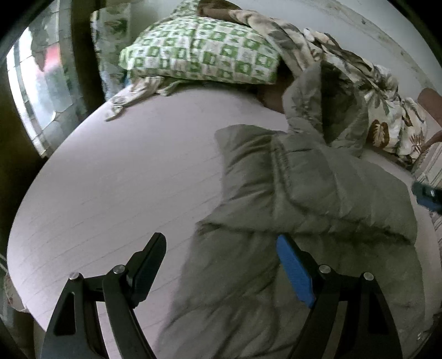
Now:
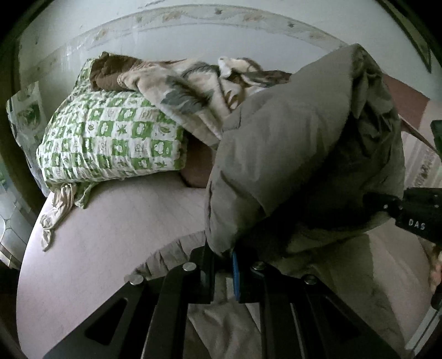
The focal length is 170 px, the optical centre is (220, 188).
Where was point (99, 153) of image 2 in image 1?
[206, 50]
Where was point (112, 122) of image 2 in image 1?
[225, 34]
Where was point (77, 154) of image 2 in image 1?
[182, 48]
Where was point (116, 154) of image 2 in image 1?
[224, 54]
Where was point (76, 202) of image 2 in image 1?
[159, 90]
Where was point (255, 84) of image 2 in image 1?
[331, 54]
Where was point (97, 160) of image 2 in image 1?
[202, 56]
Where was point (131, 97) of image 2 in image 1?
[240, 26]
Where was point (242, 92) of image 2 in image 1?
[322, 54]
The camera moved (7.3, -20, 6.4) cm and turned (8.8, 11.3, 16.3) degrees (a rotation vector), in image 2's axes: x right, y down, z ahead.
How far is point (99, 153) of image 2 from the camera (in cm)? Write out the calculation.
In image 1: (206, 50)
Lens distortion: too large to triangulate
Estimated depth ≈ 30.6 cm
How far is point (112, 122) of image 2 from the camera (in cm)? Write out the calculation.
In image 1: (225, 34)
Lens distortion: too large to triangulate
Estimated depth ≈ 29.7 cm
